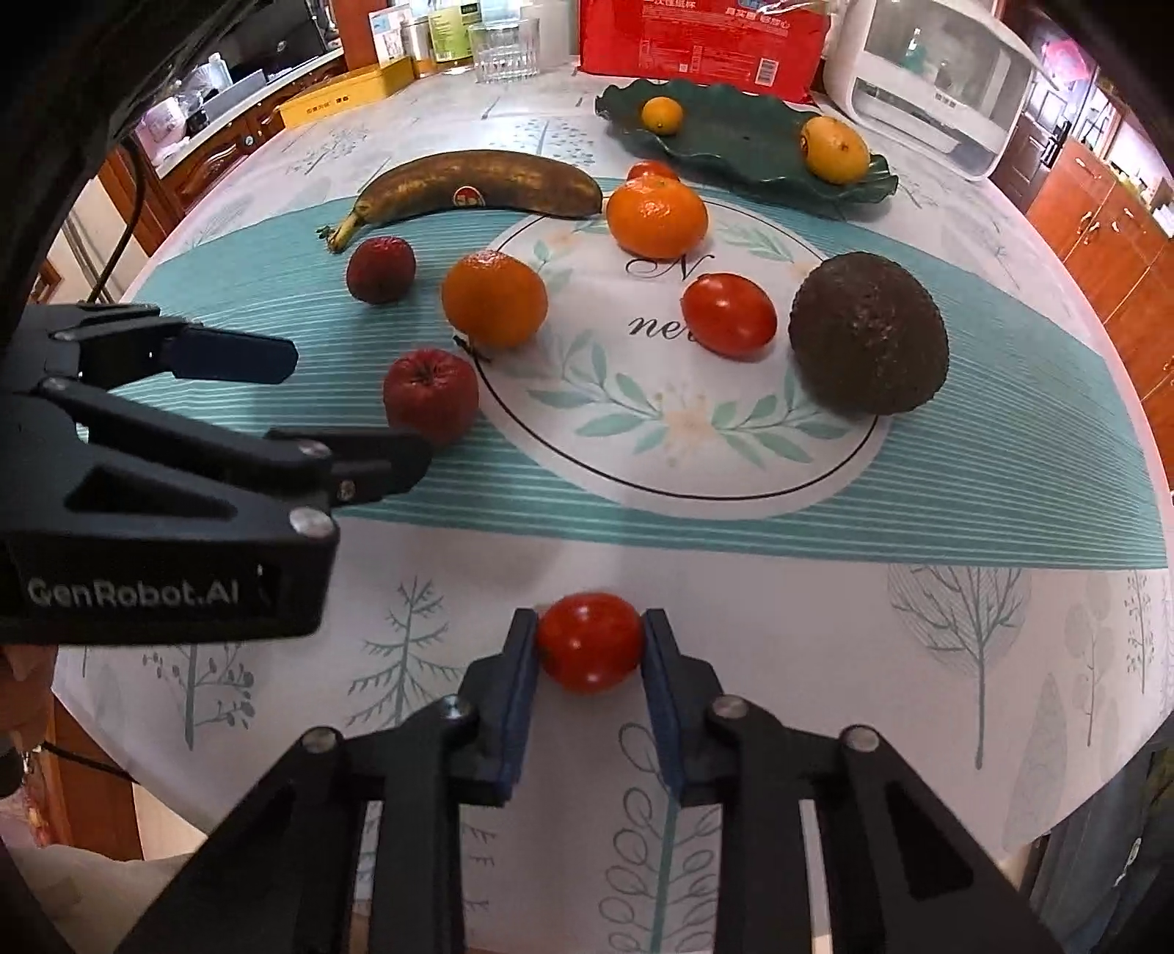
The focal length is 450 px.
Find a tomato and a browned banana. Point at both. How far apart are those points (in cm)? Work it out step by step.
Tomato: at (593, 634), depth ≈ 10.6 cm
Browned banana: at (475, 177), depth ≈ 18.5 cm
Offset in the image plane ≈ 21.3 cm
Depth offset = 18.5 - 10.6 = 7.9 cm
Distance = √(offset in the image plane² + depth offset²) = √(21.3² + 7.9²) = 22.7 cm
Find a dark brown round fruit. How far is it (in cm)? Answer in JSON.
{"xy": [870, 346], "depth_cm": 11.9}
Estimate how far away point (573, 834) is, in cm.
10.5
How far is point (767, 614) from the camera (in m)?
0.13
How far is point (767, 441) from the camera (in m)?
0.15
